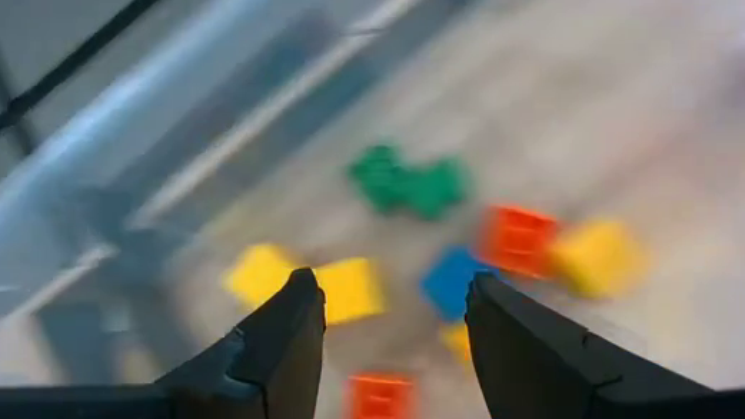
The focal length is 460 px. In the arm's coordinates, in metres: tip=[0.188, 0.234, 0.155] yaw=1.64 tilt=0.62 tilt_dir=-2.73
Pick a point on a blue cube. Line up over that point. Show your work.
Blue cube: pixel (451, 276)
Going straight down, the gripper lands at: (436, 307)
Gap right in the picture ≈ 0.008 m
Gap up in the picture ≈ 0.015 m
Picture right, in the arm's axes = (cos(yaw), sin(yaw)) = (cos(1.64), sin(1.64)) = (-0.069, 0.998)
Picture up, in the arm's axes = (-sin(yaw), cos(yaw)) = (-0.998, -0.069)
Move = gap right × picture right + gap up × picture up = 0.008 × (-0.069, 0.998) + 0.015 × (-0.998, -0.069) = (-0.016, 0.007) m
New position = tip + move = (0.188, 0.234) + (-0.016, 0.007) = (0.172, 0.241) m
Length of the move = √((-0.016)² + 0.007²) = 0.017 m
Lined up before moving (within 0.02 m)? 0.017 < 0.02, so yes
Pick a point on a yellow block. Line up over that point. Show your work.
Yellow block: pixel (597, 255)
Going straight down, the gripper lands at: (436, 307)
Gap right in the picture ≈ 0.076 m
Gap up in the picture ≈ 0.024 m
Picture right, in the arm's axes = (cos(yaw), sin(yaw)) = (cos(1.64), sin(1.64)) = (-0.069, 0.998)
Picture up, in the arm's axes = (-sin(yaw), cos(yaw)) = (-0.998, -0.069)
Move = gap right × picture right + gap up × picture up = 0.076 × (-0.069, 0.998) + 0.024 × (-0.998, -0.069) = (-0.029, 0.074) m
New position = tip + move = (0.188, 0.234) + (-0.029, 0.074) = (0.159, 0.308) m
Length of the move = √((-0.029)² + 0.074²) = 0.079 m
Lined up before moving (within 0.02 m)? 0.079 ≥ 0.02, so no
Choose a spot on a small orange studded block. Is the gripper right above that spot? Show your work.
Small orange studded block: pixel (381, 392)
Going straight down, the gripper lands at: (436, 307)
Gap right in the picture ≈ -0.032 m
Gap up in the picture ≈ -0.044 m
Picture right, in the arm's axes = (cos(yaw), sin(yaw)) = (cos(1.64), sin(1.64)) = (-0.069, 0.998)
Picture up, in the arm's axes = (-sin(yaw), cos(yaw)) = (-0.998, -0.069)
Move = gap right × picture right + gap up × picture up = -0.032 × (-0.069, 0.998) + (-0.044) × (-0.998, -0.069) = (0.046, -0.029) m
New position = tip + move = (0.188, 0.234) + (0.046, -0.029) = (0.234, 0.205) m
Length of the move = √(0.046² + (-0.029)²) = 0.054 m
Lined up (within 0.02 m)? 0.054 ≥ 0.02, so no
